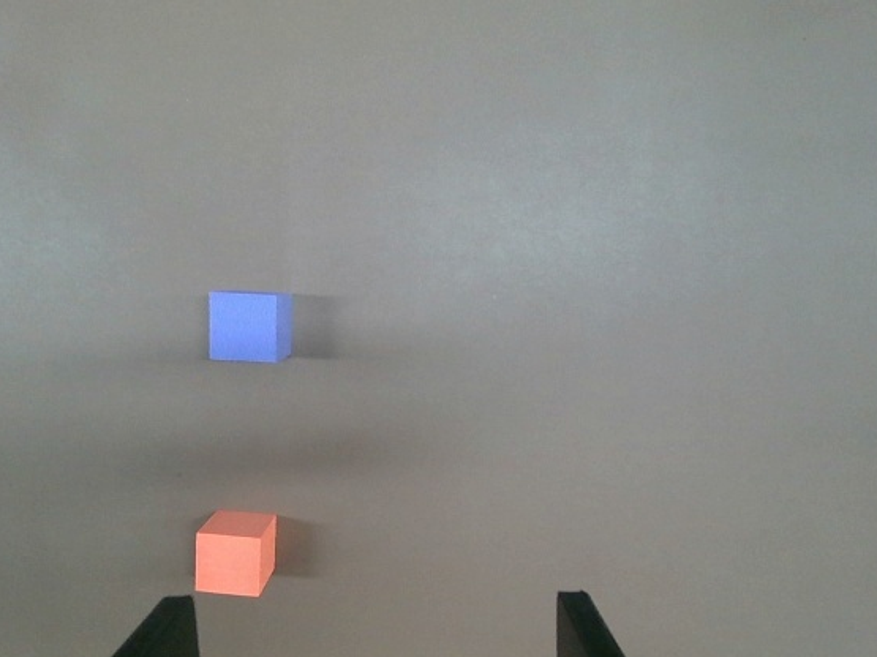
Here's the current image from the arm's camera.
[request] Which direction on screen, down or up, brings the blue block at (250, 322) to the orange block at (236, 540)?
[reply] down
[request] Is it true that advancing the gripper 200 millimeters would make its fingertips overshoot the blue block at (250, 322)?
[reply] Nope
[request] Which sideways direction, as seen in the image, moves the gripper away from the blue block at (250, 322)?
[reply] right
